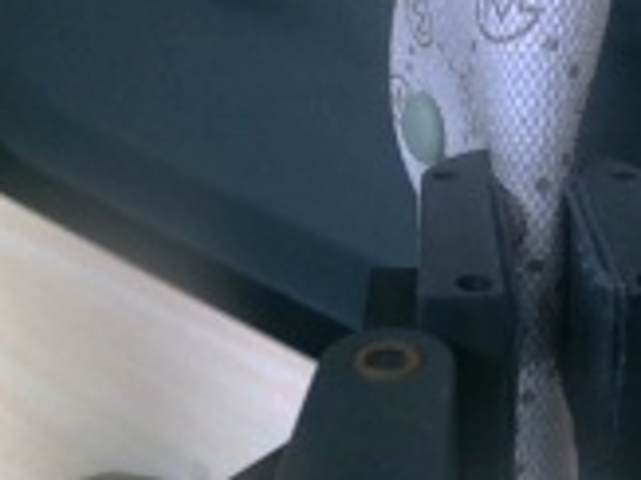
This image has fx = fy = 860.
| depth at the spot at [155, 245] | 0.25 metres. |
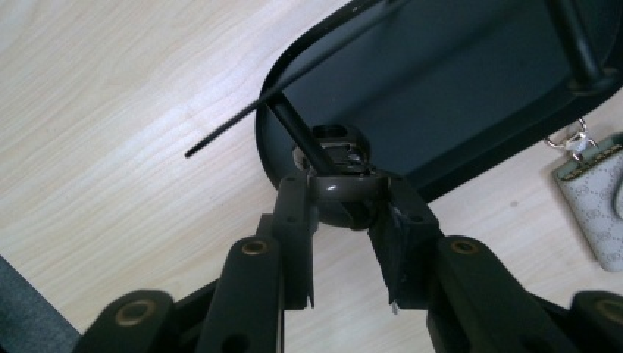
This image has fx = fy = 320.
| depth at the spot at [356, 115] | 0.25 metres. |
